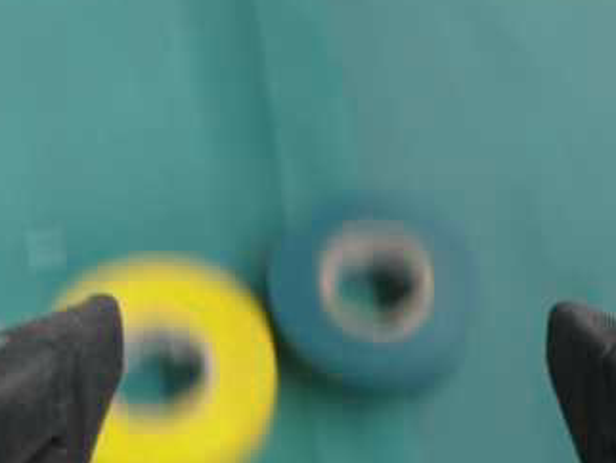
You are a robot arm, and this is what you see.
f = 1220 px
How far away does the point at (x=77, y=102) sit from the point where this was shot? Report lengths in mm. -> The camera is 463 millimeters from the point at (x=77, y=102).
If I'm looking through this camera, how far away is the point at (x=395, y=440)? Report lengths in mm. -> The camera is 399 millimeters from the point at (x=395, y=440).
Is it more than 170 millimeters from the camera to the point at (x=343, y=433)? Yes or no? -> Yes
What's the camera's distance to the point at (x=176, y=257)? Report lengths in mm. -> It's 431 millimeters away.
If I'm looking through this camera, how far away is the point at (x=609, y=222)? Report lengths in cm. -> That's 45.2 centimeters.
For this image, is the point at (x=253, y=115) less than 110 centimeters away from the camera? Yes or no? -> Yes
